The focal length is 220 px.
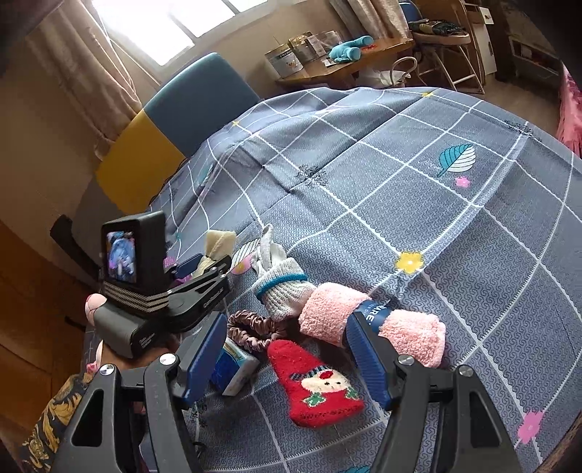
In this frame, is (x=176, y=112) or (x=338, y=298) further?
(x=176, y=112)

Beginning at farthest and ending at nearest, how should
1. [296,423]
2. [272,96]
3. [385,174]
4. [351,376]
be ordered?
[272,96]
[385,174]
[351,376]
[296,423]

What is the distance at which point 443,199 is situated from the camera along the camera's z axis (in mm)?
197

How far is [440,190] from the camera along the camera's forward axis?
20.3 centimetres

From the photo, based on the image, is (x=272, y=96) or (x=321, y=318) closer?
(x=321, y=318)

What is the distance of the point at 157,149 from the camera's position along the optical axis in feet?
2.321

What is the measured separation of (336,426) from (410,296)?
0.424ft

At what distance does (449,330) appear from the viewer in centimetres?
13.6

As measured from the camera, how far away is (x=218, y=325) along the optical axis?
0.336 feet

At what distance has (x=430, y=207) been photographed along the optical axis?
202mm

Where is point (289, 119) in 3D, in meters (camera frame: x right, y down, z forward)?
(0.007, -0.284, 0.411)

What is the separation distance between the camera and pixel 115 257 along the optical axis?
155mm

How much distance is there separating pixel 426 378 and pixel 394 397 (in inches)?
0.63

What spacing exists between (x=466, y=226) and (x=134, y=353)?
31.1cm

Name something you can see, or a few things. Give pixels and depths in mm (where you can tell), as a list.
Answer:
- pink rolled towel [375, 328]
- blue packet [233, 368]: 207 mm
- grey-white glove [280, 287]: 211 mm
- pink scrunchie [251, 328]: 231 mm
- red Santa sock [317, 391]: 143 mm

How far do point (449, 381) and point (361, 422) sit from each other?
0.368 feet

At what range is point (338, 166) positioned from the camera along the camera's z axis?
31.2 centimetres

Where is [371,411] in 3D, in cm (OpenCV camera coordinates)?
(6.9, 12.6, 13.8)
